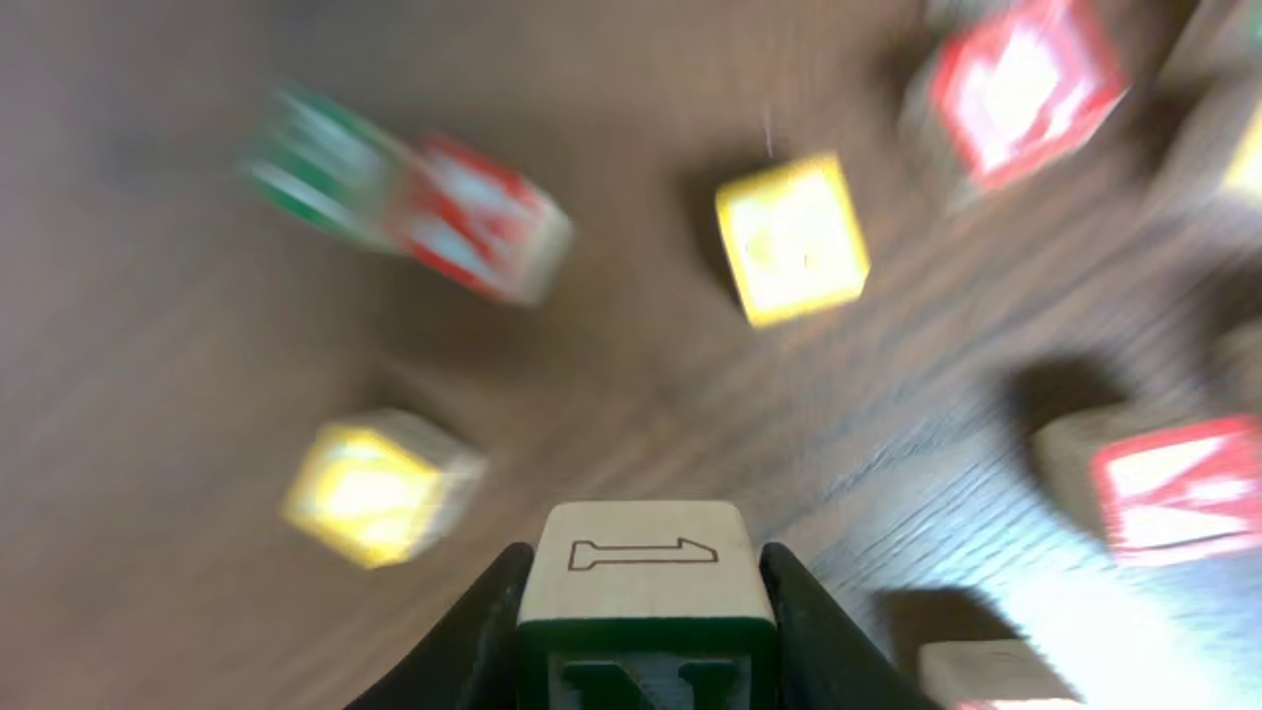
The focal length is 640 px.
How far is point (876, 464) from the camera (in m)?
0.184
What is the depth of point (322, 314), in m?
0.208
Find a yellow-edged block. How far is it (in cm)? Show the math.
Pixel: (785, 213)
Endpoints: (731, 259), (857, 221)
Span in the image = √((857 − 731)² + (259 − 221)²) = 132 px
Physical span ≈ 3.1 cm
Distance = focal length × physical span / span in the image = 640 × 3.1 / 132 = 15.0 cm
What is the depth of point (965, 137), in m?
0.148
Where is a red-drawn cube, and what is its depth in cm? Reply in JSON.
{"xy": [1028, 87], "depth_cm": 14.4}
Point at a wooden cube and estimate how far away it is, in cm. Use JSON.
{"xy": [979, 673], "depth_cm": 16.6}
